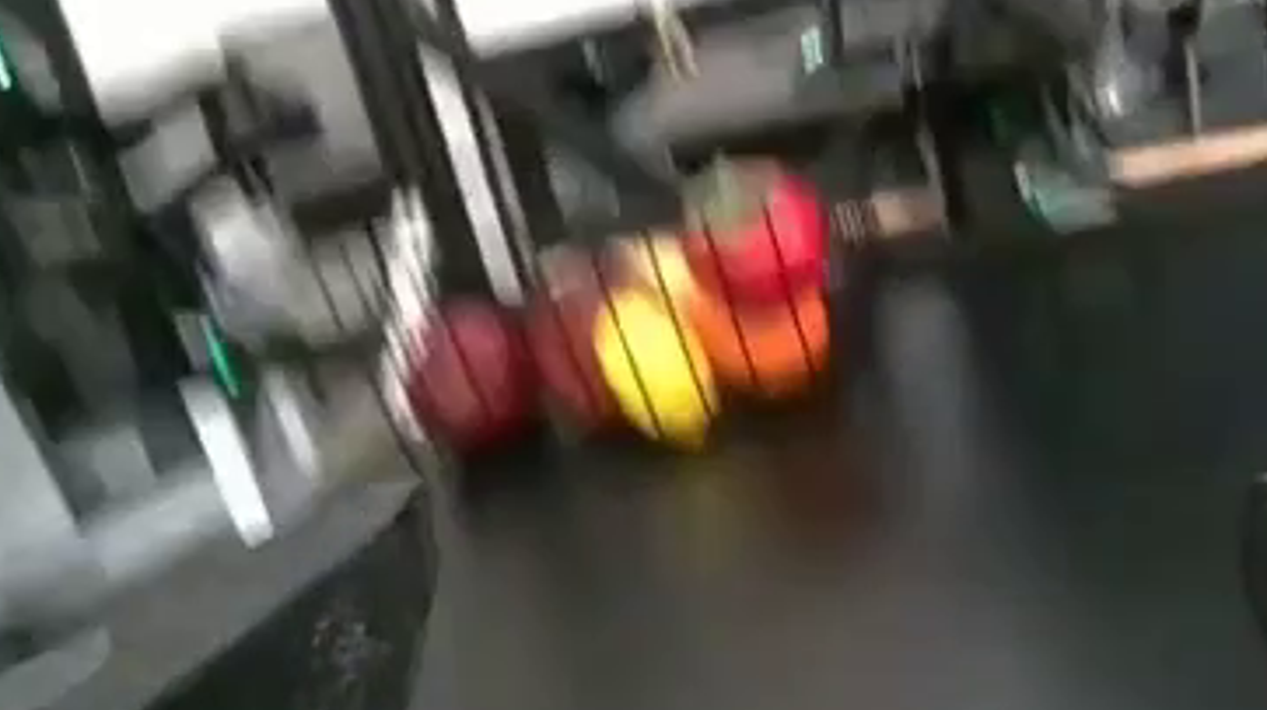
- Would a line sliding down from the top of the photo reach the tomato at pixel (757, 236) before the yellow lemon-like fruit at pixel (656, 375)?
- yes
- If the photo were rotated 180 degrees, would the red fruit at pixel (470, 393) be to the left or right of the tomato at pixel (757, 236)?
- right
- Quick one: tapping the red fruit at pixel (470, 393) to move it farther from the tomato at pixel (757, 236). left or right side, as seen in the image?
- right
